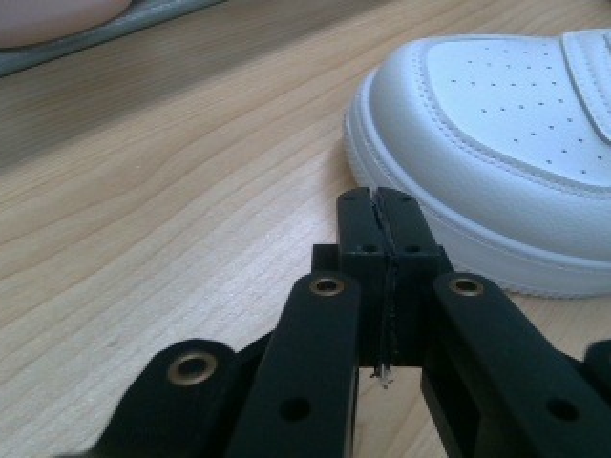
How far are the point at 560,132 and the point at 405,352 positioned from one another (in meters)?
0.104

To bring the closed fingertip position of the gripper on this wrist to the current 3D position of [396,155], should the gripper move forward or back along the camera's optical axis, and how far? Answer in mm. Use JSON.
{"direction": "forward", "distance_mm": 41}

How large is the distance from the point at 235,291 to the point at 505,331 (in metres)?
0.109

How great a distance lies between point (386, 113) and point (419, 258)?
3.24 inches

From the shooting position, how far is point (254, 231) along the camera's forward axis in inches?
6.58

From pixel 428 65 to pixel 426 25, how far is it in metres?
0.129

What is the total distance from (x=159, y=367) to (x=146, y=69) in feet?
0.568

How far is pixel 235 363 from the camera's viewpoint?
6.3 cm

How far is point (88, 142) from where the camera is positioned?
0.577 ft

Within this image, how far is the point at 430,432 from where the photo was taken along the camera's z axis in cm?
13.9

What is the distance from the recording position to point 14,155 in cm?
16.9

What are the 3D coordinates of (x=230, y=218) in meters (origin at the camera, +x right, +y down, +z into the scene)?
(-0.029, -0.004, 0.168)

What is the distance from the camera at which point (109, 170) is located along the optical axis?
0.561 feet

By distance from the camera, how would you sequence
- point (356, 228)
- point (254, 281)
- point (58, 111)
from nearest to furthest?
point (356, 228) < point (254, 281) < point (58, 111)

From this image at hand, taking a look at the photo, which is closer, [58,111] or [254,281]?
[254,281]

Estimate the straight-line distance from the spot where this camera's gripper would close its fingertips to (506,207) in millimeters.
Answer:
60

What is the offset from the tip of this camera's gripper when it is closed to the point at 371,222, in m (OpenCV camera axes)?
(0.000, 0.003, -0.014)

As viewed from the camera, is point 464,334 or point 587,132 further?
point 587,132

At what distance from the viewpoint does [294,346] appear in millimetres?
62

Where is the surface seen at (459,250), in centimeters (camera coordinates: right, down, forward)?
(5.6, 0.8, 14.7)

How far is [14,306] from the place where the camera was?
0.143m

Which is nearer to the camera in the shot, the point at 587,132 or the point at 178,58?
the point at 587,132

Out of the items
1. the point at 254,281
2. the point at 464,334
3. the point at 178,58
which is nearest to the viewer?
the point at 464,334

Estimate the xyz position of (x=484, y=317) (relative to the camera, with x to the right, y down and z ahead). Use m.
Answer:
(0.029, 0.014, 0.065)

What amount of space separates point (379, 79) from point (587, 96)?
2.95 inches

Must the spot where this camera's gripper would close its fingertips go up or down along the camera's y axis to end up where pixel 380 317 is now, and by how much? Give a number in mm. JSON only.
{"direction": "down", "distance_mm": 22}

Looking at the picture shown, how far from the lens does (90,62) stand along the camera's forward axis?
196mm
